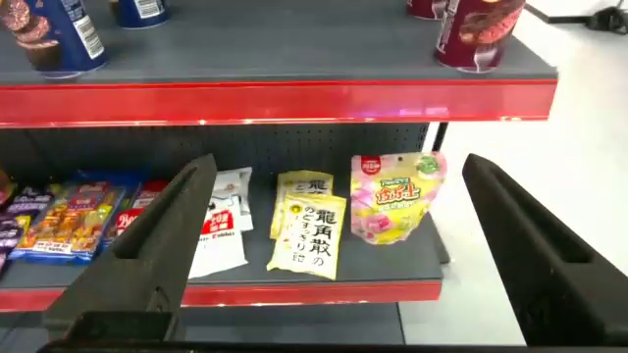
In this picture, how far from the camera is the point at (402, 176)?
57.4 centimetres
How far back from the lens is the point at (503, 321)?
113.9 centimetres
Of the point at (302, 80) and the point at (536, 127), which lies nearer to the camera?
The point at (302, 80)
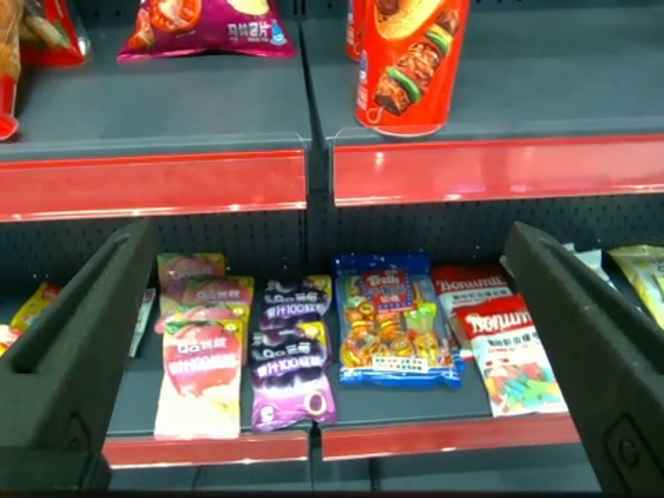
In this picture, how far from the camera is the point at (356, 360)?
61.4 centimetres
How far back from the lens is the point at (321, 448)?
57.9 centimetres
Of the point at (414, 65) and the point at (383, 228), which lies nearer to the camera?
The point at (414, 65)
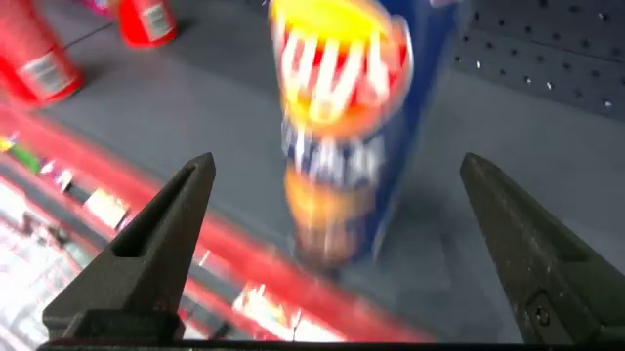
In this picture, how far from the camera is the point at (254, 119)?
32.9 centimetres
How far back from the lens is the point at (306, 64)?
8.0 centimetres
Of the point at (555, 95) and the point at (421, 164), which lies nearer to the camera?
The point at (421, 164)
